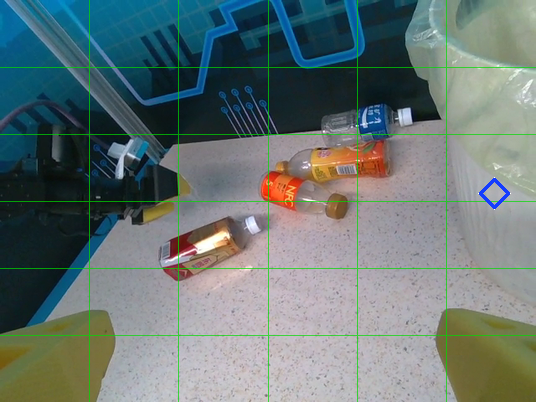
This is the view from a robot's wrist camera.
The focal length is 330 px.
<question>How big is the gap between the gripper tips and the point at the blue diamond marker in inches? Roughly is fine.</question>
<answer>10 inches</answer>
